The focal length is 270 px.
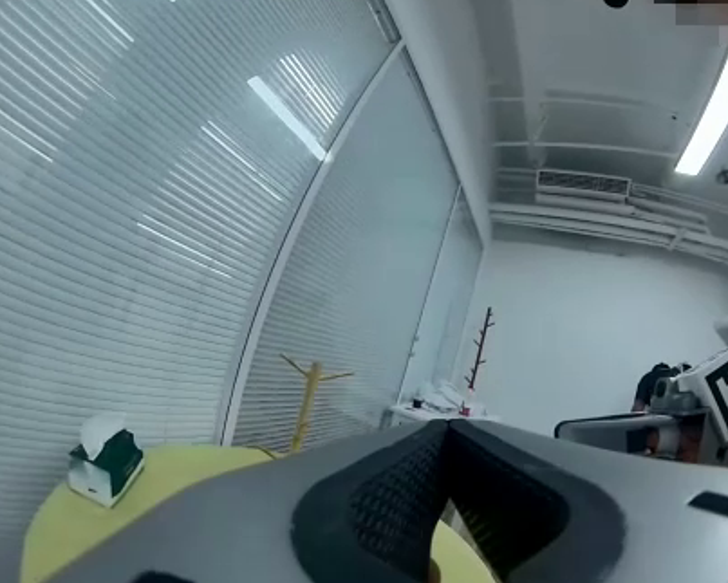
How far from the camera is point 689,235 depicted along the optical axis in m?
1.329

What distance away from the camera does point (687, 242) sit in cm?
140.3

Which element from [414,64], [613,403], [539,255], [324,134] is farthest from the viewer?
[539,255]

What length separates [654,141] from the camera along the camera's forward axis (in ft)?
4.417

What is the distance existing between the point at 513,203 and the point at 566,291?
1.120 meters

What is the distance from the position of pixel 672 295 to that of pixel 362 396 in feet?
10.228

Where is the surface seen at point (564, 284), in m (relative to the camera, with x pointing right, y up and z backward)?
(2.006, 0.073, -2.259)

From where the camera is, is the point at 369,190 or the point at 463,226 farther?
the point at 463,226

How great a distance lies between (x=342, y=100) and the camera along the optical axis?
87.8cm

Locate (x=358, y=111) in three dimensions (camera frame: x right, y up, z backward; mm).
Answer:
(-51, 669, -928)

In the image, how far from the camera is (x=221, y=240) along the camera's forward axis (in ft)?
2.333

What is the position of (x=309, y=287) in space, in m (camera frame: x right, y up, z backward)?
(-0.187, 0.012, -0.969)

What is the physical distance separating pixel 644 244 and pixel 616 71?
1855 mm

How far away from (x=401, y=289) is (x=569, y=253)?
7.075ft

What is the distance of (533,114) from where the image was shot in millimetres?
1820

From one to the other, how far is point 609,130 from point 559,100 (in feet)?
2.164

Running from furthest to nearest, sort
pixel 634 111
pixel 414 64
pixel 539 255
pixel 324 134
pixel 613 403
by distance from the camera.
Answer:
pixel 539 255 > pixel 613 403 > pixel 634 111 > pixel 414 64 > pixel 324 134

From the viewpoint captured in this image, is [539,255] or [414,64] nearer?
[414,64]

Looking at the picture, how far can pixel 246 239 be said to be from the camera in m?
0.767

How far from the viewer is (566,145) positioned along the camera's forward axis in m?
1.715

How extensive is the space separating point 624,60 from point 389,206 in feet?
7.013

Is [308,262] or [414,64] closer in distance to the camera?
[308,262]

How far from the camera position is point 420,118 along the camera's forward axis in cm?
127.7
